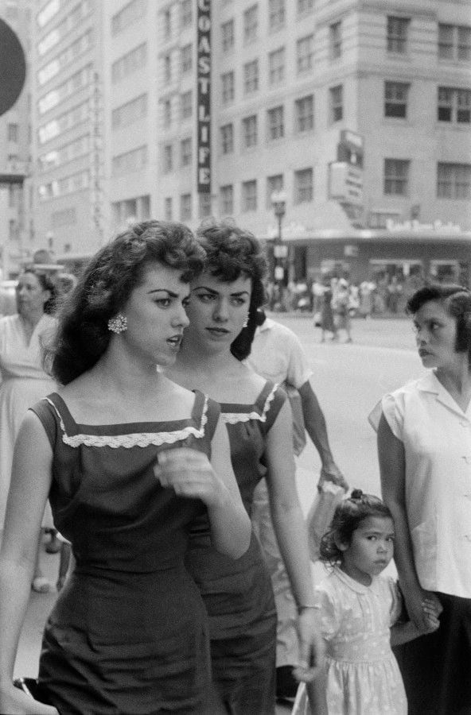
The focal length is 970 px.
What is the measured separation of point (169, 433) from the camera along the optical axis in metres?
2.08

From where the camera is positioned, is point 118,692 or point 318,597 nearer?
point 118,692

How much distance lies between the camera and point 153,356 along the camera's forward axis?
2.15 meters

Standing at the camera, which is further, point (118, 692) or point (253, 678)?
point (253, 678)

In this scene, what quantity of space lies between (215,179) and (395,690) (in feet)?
147

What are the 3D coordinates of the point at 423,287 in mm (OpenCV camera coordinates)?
(603, -223, 3121)

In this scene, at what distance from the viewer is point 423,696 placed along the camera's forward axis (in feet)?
10.8

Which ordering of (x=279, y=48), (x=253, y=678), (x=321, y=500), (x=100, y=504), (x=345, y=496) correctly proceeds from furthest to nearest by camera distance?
(x=279, y=48) → (x=345, y=496) → (x=321, y=500) → (x=253, y=678) → (x=100, y=504)

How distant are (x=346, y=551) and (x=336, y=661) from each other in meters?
0.36

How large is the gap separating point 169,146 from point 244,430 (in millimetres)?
47849

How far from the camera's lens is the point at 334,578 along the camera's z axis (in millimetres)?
3291

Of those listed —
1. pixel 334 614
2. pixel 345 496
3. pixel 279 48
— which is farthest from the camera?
pixel 279 48

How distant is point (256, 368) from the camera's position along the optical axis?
4.49 m

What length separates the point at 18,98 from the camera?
4.31 m

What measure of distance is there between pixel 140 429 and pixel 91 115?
149 feet

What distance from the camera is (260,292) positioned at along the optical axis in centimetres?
306

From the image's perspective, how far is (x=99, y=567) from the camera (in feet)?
6.60

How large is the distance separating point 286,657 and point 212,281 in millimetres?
1811

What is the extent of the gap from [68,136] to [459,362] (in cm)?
4389

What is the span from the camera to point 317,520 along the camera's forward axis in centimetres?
375

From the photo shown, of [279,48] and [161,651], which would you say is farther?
[279,48]

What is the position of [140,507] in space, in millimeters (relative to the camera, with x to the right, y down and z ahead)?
(-195, 308, 2002)

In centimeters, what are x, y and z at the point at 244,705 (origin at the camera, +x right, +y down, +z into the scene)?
(2, 91, 255)
